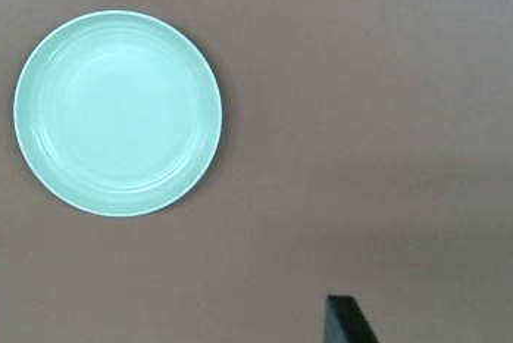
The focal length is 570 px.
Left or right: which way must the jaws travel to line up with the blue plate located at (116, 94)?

left

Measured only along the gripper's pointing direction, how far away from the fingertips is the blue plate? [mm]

404 mm

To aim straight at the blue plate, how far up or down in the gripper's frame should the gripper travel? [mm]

19 mm up

